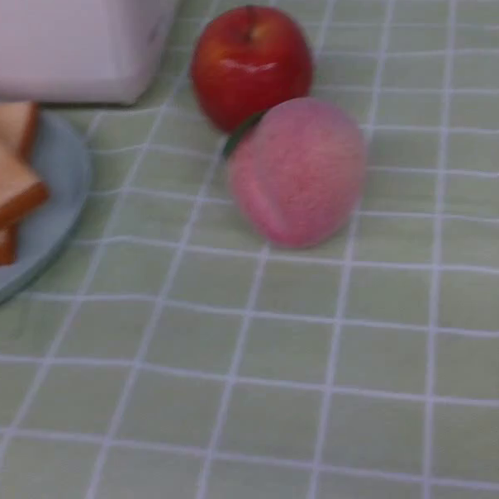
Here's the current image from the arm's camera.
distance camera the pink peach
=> about 0.392 m
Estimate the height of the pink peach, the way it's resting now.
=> about 0.075 m
